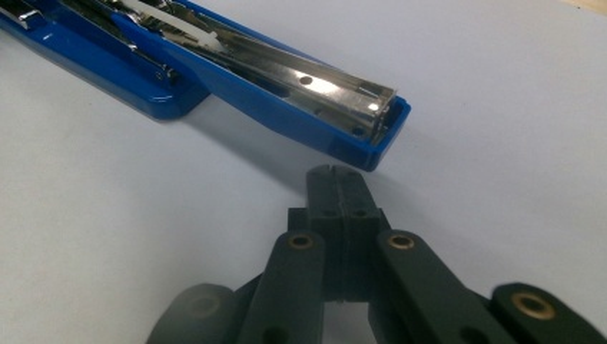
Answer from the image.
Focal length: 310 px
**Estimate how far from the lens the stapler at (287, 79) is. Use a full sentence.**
The distance between the lens and the stapler at (287, 79) is 3.8 in.

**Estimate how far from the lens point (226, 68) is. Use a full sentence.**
The distance between the lens and point (226, 68) is 4.2 in.

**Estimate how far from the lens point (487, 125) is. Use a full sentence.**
The distance between the lens and point (487, 125) is 5.4 in.

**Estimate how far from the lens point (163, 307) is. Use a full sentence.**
The distance between the lens and point (163, 307) is 3.7 in.

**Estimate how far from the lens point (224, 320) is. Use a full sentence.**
The distance between the lens and point (224, 320) is 2.0 in.

